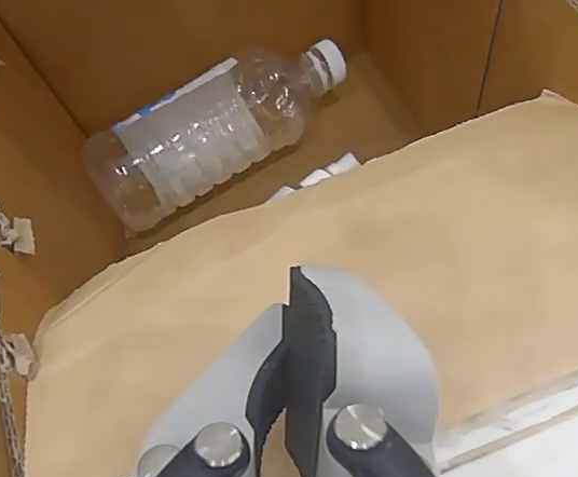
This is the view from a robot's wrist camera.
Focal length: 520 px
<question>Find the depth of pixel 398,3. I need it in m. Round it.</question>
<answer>0.33 m</answer>
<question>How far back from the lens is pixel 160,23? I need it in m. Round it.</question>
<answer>0.33 m</answer>
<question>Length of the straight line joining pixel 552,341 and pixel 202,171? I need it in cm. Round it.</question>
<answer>25 cm</answer>
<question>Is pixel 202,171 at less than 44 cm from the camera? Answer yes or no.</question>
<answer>Yes</answer>
